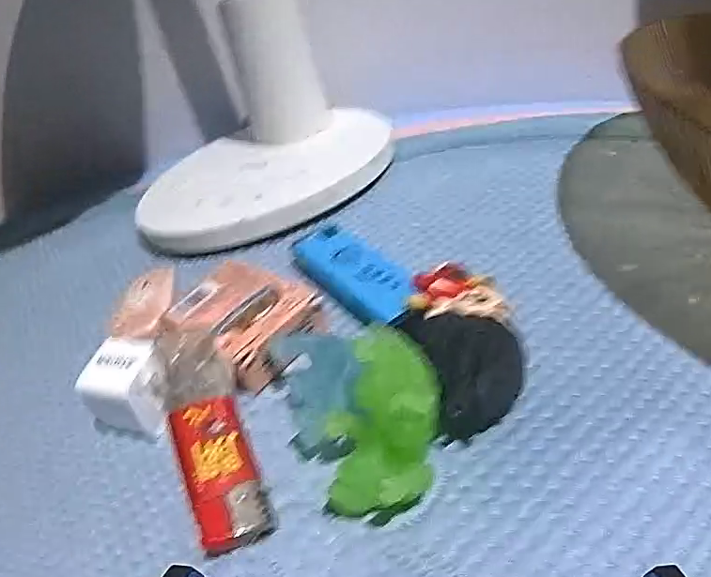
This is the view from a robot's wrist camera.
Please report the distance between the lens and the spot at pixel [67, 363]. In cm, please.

25.4 cm

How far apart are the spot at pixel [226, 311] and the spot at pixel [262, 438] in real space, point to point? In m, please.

0.052 m

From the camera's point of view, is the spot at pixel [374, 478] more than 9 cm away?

Yes

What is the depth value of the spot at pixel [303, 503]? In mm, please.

160 mm

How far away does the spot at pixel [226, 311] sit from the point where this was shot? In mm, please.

212 mm

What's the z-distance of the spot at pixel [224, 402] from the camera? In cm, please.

17.6 cm

